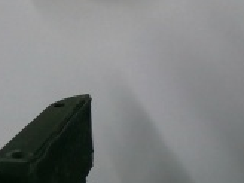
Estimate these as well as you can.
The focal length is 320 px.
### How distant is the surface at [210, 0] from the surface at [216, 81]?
Roughly 0.039 m.

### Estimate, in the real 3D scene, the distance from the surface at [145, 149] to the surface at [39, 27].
I get 0.076 m.

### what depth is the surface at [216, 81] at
0.128 m, roughly.

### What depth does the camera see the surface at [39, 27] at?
Depth: 0.156 m.

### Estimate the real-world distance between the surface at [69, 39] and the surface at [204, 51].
Estimated: 0.061 m.

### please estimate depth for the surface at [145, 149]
Maybe 0.126 m.

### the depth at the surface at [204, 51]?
About 0.134 m from the camera.

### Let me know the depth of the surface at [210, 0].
Roughly 0.141 m.

